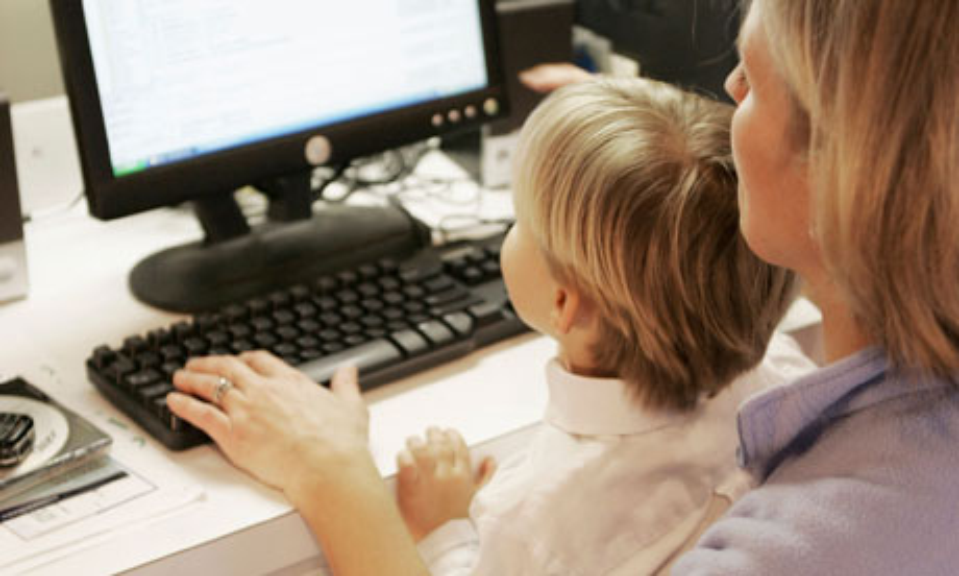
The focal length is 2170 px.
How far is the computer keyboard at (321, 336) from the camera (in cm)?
162.7
